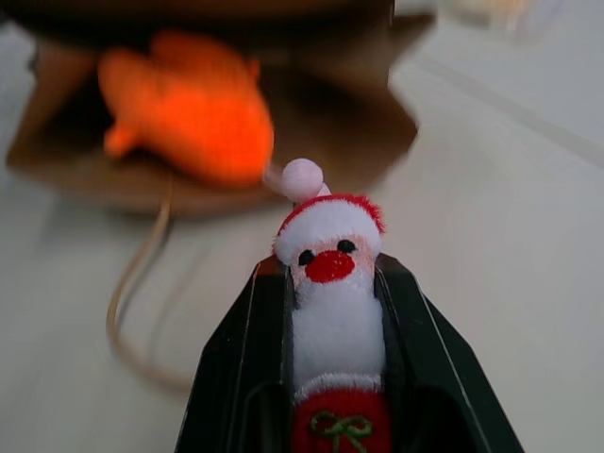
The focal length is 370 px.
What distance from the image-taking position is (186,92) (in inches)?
6.72

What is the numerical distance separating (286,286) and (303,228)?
0.017 meters

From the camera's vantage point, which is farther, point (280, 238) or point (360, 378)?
point (280, 238)

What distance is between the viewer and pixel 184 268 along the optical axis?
186 mm

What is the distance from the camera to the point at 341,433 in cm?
6.3

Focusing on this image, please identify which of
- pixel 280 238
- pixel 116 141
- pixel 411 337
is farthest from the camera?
pixel 116 141

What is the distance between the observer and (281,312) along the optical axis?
2.68 inches

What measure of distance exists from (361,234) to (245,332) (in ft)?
0.117

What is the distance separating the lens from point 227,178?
180 millimetres

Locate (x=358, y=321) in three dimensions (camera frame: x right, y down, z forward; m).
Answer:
(0.011, 0.018, 0.070)

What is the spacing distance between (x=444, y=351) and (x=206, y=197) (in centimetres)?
14.1

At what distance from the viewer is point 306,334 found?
6.9 cm

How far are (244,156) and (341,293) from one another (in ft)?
0.393

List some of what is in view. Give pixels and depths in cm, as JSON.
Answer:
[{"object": "bright orange fish", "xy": [190, 105], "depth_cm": 17.0}, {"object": "red-and-white Santa", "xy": [330, 284], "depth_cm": 7.6}]

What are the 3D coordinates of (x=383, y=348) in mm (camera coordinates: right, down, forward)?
(16, 23, 68)

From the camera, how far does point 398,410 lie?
6.1cm

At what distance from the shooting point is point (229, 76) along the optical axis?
0.603ft

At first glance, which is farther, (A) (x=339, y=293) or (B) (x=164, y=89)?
(B) (x=164, y=89)
